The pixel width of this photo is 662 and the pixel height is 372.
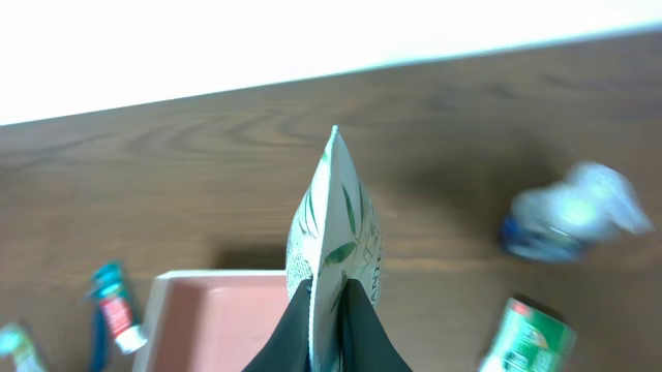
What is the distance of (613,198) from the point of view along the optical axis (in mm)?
270

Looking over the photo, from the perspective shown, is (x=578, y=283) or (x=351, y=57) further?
(x=351, y=57)

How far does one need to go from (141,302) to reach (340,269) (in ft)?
1.60

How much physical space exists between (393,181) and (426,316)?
0.590 ft

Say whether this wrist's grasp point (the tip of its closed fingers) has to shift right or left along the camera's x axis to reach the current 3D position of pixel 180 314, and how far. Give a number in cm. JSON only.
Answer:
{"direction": "left", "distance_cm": 17.6}

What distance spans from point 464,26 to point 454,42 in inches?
1.20

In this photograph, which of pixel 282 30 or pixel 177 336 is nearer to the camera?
pixel 177 336

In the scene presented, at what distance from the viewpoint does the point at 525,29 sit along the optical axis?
0.50 m

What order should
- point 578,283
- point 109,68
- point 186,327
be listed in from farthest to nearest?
point 109,68 > point 186,327 > point 578,283

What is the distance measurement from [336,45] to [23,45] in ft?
1.68

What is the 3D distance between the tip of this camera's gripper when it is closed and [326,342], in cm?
2.0

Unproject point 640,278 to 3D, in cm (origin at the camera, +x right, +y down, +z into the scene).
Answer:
(33.9, 10.2, 36.0)

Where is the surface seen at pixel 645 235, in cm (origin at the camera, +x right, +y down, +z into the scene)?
(36.0, 5.7, 37.7)

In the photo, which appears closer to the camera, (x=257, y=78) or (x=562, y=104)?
(x=562, y=104)

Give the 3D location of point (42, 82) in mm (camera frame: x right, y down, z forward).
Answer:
(-529, -190, 617)

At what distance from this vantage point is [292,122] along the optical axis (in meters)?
0.55

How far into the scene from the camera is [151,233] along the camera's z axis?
0.52m

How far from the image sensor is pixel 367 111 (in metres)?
0.53

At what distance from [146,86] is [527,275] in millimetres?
680

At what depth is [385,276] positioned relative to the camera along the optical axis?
0.42m

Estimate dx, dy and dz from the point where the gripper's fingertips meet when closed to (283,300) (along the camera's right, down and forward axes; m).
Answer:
(-0.056, 0.113, 0.334)

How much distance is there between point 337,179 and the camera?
8.6 cm

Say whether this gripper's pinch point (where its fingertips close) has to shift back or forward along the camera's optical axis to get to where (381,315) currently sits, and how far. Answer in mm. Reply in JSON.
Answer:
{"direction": "forward", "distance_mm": 304}

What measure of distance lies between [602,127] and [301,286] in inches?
20.62

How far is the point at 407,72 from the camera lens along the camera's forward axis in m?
0.55

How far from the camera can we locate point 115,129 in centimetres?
63.7

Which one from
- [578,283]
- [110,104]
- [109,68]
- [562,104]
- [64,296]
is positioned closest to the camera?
[578,283]
